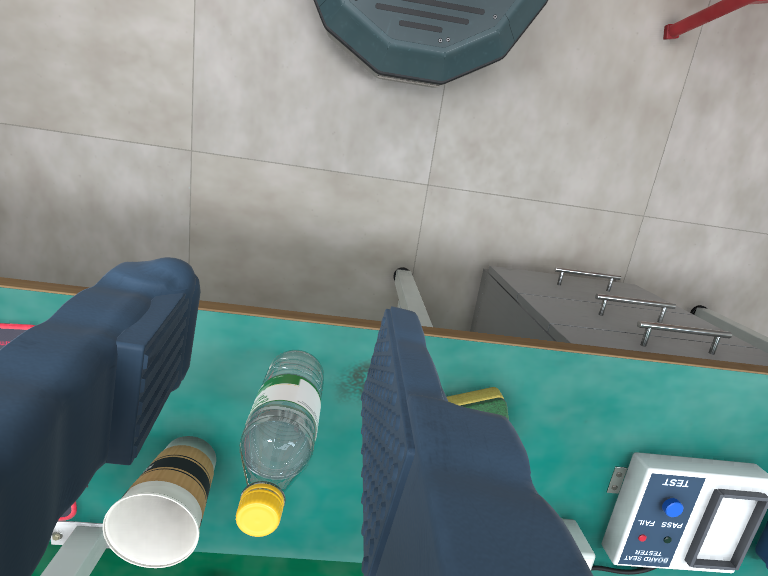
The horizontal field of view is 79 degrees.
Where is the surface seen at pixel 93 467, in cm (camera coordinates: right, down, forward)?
(-5.4, 3.4, 8.7)

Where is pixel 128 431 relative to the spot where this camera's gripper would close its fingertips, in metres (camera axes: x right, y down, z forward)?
(-0.047, 0.009, -0.051)

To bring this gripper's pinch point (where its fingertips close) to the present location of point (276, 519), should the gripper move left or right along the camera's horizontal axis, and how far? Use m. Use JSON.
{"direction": "left", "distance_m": 0.071}

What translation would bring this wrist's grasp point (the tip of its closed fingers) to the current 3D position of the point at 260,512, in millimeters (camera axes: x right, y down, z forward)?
(-82, 136, 181)

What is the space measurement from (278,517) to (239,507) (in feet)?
0.092

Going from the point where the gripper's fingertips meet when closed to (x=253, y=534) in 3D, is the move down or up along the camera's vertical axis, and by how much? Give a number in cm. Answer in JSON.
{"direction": "down", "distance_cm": 15.4}

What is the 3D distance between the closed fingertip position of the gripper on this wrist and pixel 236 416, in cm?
45.5

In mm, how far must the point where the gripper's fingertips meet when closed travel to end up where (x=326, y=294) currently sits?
1157

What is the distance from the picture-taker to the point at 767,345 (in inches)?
43.84

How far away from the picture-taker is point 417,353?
0.110 metres

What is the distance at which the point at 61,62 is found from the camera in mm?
1086

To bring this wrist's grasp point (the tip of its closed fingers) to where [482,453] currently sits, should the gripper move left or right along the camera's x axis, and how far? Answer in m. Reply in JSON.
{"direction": "right", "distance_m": 0.020}

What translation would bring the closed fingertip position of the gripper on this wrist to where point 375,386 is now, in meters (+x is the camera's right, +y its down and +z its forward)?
(0.002, 0.006, -0.022)

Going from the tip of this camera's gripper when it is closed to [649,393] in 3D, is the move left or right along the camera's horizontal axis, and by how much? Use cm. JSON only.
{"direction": "right", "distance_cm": 32.5}

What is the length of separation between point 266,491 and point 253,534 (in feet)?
0.100

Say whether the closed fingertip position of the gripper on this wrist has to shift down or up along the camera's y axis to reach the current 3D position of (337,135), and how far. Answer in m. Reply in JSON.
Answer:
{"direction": "up", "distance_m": 0.401}

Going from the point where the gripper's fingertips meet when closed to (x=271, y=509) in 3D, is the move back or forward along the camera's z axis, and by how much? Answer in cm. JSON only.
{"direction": "forward", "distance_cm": 18.1}

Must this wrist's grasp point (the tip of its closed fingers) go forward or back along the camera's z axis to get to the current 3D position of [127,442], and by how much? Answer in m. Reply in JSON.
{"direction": "back", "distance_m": 0.050}

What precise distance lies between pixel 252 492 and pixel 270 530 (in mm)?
29

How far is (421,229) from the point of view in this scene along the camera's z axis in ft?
4.098
